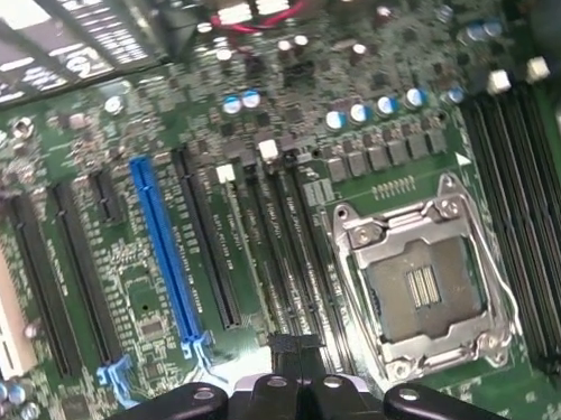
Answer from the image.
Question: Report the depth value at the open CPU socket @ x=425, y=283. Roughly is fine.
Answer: 9 inches

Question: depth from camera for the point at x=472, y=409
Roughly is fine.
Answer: 4 inches

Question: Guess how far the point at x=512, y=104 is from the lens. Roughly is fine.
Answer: 9 inches

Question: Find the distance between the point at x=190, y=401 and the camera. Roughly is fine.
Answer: 4 inches

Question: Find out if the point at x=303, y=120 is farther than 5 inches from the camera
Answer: yes

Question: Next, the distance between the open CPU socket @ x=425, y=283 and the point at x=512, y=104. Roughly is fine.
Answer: 4 inches

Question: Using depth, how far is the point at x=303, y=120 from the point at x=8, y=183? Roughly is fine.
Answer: 6 inches

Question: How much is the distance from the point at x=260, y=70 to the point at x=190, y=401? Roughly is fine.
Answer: 6 inches

